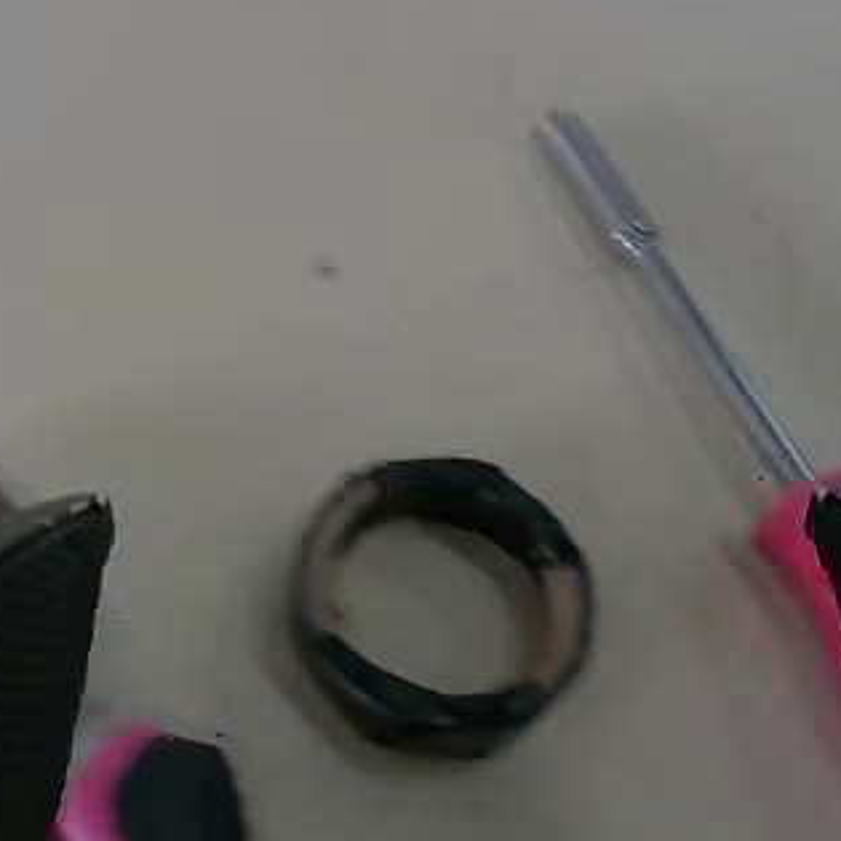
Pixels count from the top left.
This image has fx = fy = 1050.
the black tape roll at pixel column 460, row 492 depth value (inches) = 6.1
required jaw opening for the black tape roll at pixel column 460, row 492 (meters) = 0.042
